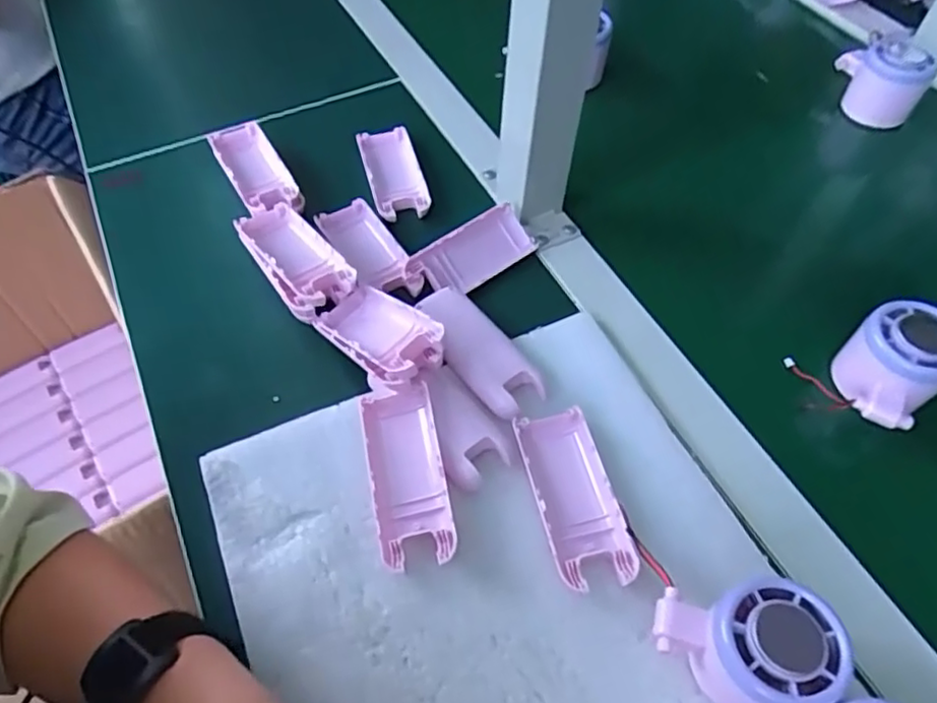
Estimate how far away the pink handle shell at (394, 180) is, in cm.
54.5
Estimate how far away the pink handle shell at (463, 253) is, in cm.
48.3
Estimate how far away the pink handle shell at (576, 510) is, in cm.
37.4
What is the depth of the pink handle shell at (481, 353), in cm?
42.7
